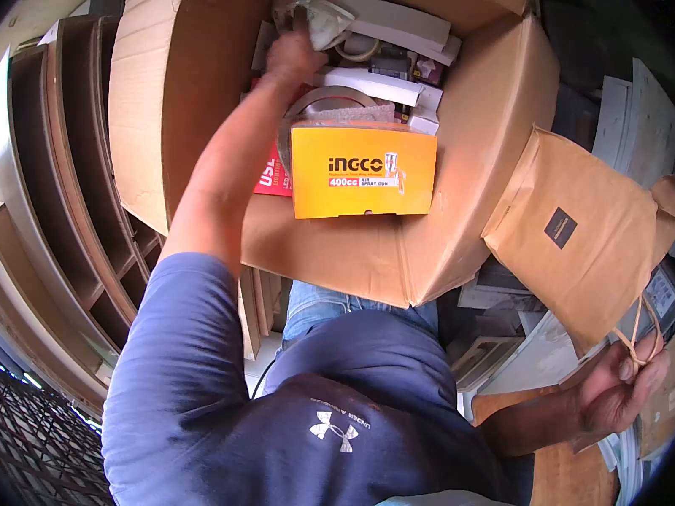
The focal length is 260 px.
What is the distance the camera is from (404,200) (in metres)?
0.381

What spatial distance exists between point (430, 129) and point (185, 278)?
1.528ft

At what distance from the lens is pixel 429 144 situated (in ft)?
1.133

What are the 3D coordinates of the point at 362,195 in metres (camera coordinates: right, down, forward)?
(0.036, -0.082, 0.362)

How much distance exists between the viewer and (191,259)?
179mm

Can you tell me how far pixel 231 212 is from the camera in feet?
0.817

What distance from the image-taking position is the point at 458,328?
1635 millimetres

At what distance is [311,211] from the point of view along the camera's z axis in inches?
14.06

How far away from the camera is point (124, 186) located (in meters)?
0.335

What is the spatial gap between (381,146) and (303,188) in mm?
124

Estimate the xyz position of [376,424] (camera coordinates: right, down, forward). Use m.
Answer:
(0.036, 0.148, 0.187)

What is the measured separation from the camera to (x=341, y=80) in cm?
38.9

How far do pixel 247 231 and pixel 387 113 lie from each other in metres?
0.317

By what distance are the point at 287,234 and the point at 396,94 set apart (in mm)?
300

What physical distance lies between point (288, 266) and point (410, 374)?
22.1 cm

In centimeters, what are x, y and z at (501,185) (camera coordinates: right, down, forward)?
(20.4, -8.3, 26.6)

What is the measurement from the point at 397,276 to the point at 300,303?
22.6 cm

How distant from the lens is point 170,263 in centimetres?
17.3

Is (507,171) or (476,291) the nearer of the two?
(507,171)
